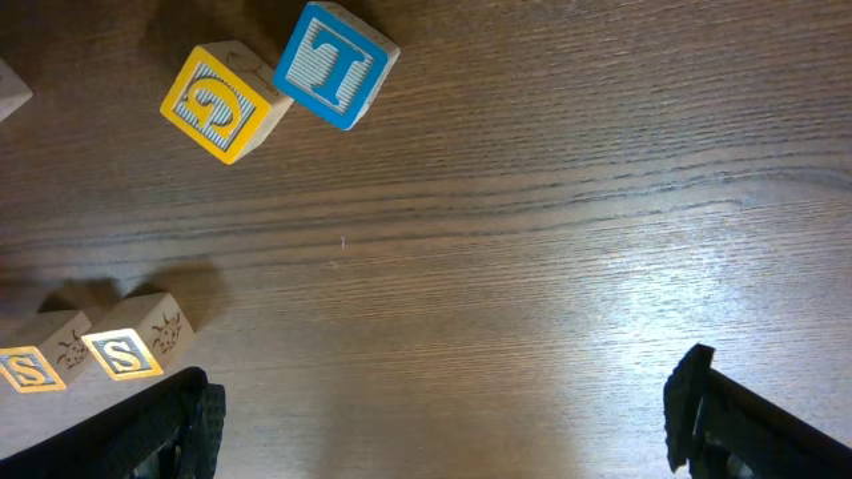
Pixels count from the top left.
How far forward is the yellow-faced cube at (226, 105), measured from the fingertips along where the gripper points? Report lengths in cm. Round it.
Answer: About 9 cm
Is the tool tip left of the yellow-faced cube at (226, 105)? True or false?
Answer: False
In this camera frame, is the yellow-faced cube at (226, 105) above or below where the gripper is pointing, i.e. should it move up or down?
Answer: Up
